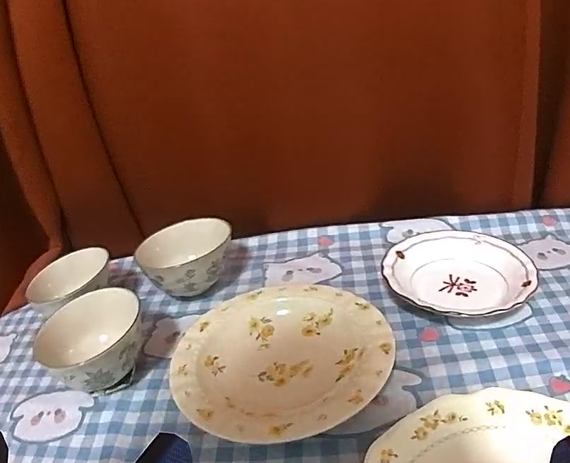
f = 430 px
Prompt: depth of the spot at pixel column 44, row 107
A. 1308 millimetres B. 2056 millimetres C. 530 millimetres D. 832 millimetres
Response: C.

Prompt: How far off is the spot at pixel column 176, row 421 from whoever took this picture?
A. 361 millimetres B. 661 millimetres
Response: A.

Prompt: Estimate the camera's range to the spot at pixel column 148, row 48.
A. 366 millimetres B. 740 millimetres C. 520 millimetres
Response: C.

Prompt: camera to the spot at pixel column 524, row 346 distance pls
A. 367 millimetres B. 94 millimetres C. 185 millimetres
Response: A.

Prompt: Looking at this photo, what's the depth of the spot at pixel column 412, row 339?
A. 698 millimetres B. 1197 millimetres C. 407 millimetres
Response: C.

Prompt: Estimate the camera's range to the spot at pixel column 330, row 122.
A. 568 millimetres B. 338 millimetres C. 956 millimetres D. 1607 millimetres
Response: A.

Prompt: I'm checking: the spot at pixel column 525, row 155 further than 300 millimetres from the camera?
A. Yes B. No
Response: A.

